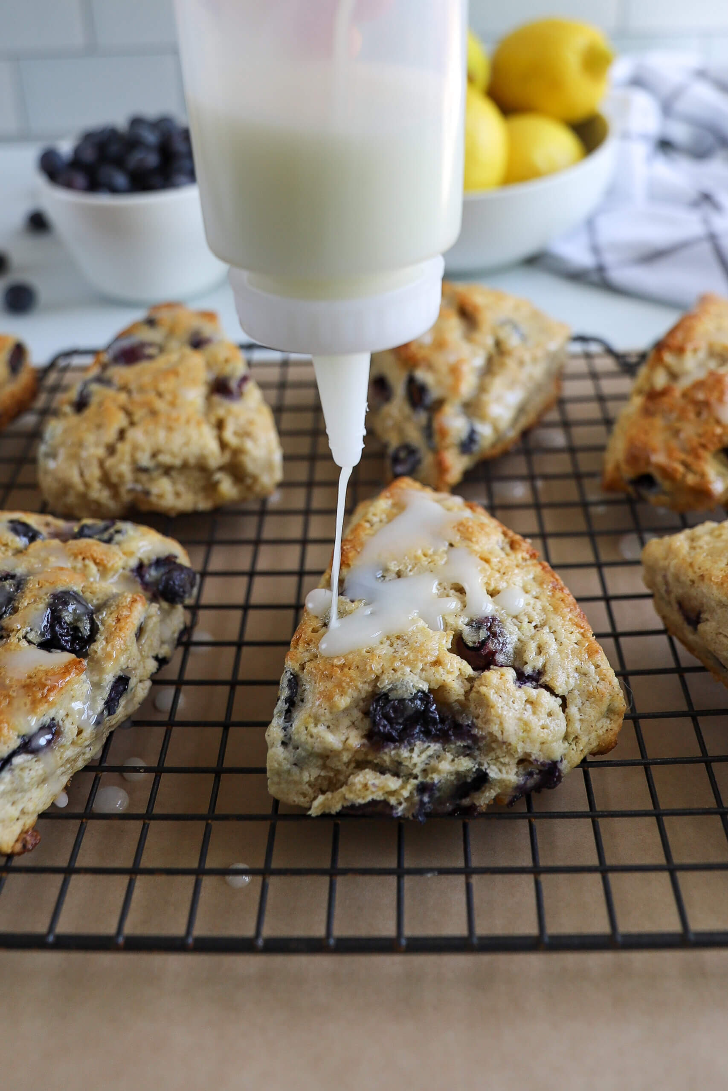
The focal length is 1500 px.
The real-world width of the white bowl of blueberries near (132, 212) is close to 10.5 centimetres.
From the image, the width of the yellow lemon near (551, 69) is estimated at 6.8 centimetres.
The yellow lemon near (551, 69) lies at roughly 83.4 centimetres from the camera.
